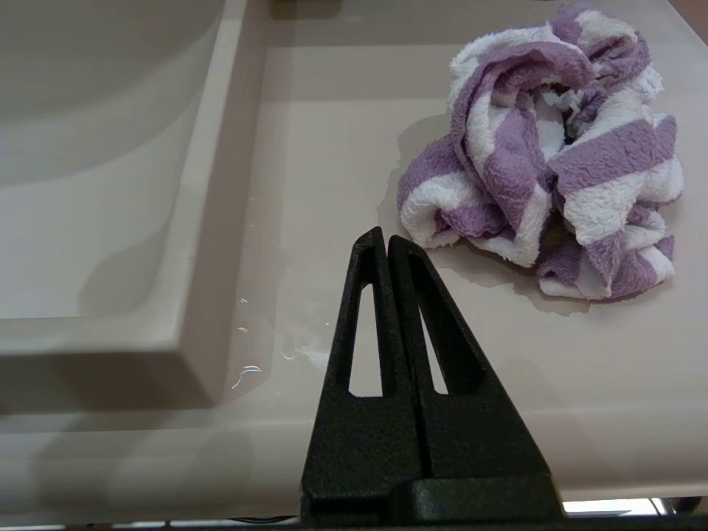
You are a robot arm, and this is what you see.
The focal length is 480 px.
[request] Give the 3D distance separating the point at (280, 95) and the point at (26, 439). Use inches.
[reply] 10.4in
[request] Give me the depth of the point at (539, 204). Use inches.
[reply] 8.8in
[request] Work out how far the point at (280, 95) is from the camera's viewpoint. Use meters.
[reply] 0.351m
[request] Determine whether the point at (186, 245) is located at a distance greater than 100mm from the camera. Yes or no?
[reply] yes
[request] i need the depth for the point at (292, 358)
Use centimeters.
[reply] 23.4cm
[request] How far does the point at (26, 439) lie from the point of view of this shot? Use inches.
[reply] 8.3in
